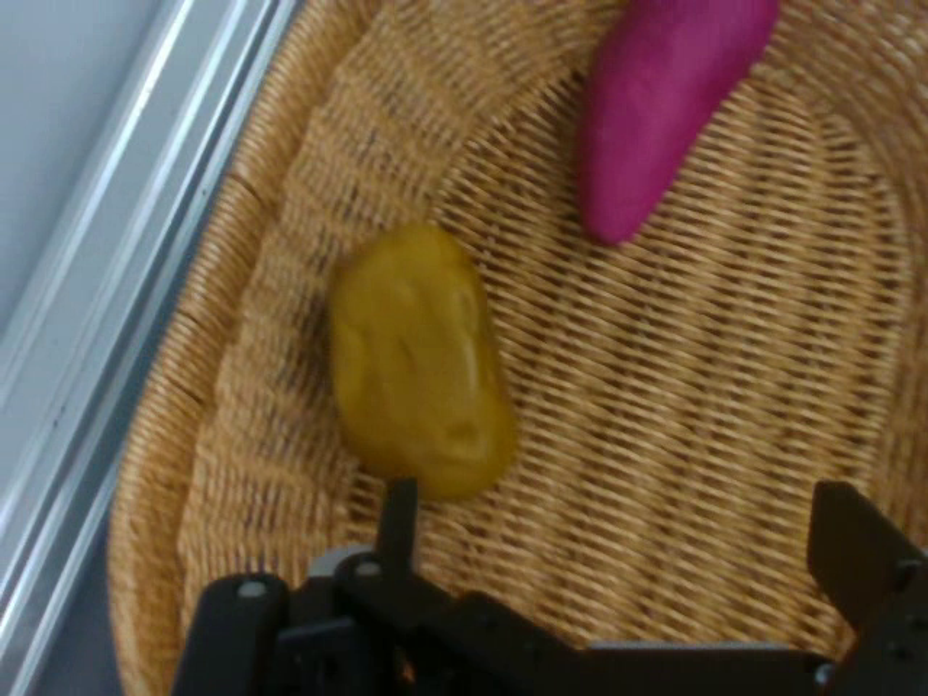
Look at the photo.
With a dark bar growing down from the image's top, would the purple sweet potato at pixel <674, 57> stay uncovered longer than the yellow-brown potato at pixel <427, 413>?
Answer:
no
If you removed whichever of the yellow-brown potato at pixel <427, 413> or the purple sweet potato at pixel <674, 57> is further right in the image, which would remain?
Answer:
the yellow-brown potato
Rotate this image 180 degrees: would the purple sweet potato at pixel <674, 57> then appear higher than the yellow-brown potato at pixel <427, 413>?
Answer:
no
